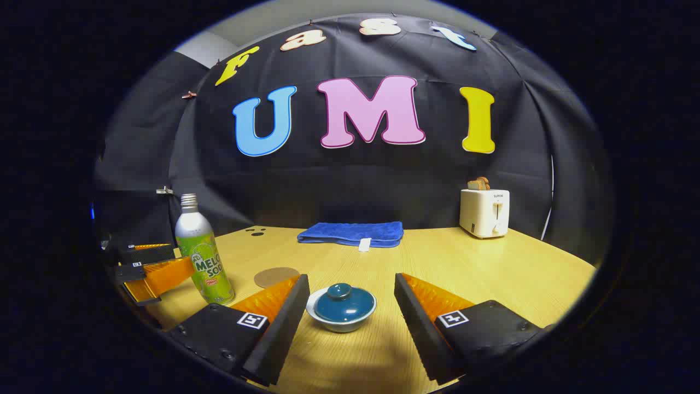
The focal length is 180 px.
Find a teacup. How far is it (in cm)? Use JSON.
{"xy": [340, 308], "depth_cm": 14.8}
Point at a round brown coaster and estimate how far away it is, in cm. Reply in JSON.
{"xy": [275, 277], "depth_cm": 31.2}
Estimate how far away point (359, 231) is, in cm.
62.4
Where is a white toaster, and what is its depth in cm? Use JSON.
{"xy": [484, 212], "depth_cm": 42.5}
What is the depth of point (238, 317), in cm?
5.9
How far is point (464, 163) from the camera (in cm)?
56.1
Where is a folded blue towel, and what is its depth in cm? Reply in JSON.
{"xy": [353, 233], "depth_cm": 60.4}
